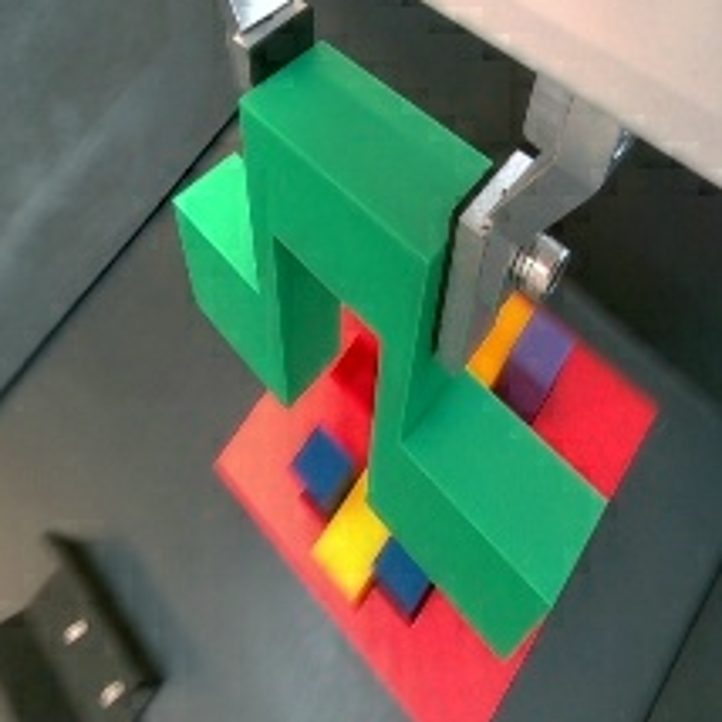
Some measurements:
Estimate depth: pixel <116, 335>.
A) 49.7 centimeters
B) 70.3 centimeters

A) 49.7 centimeters

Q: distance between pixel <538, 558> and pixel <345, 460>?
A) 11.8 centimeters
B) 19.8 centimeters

B) 19.8 centimeters

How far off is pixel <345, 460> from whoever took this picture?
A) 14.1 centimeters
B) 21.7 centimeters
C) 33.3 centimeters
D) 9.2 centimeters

C) 33.3 centimeters

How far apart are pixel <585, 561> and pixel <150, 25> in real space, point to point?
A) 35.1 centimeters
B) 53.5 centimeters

B) 53.5 centimeters

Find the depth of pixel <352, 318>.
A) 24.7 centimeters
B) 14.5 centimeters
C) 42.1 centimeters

C) 42.1 centimeters

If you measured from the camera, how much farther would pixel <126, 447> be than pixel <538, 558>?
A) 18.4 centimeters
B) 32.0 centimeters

B) 32.0 centimeters

